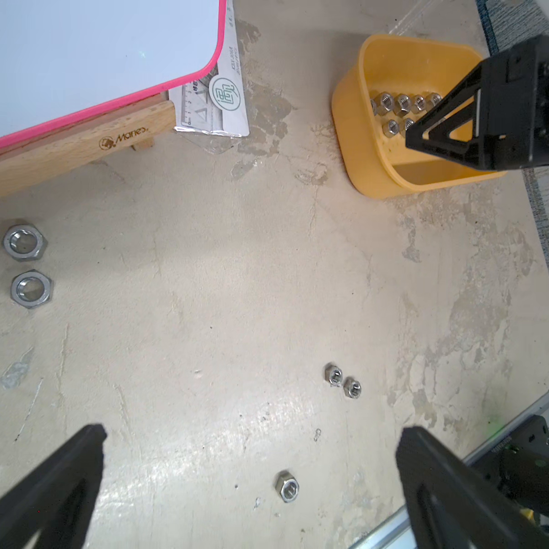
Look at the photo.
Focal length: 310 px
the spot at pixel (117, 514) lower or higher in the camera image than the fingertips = lower
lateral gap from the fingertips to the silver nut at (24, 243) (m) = 0.17 to the left
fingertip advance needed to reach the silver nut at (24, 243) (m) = 0.15
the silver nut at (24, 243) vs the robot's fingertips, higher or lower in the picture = higher
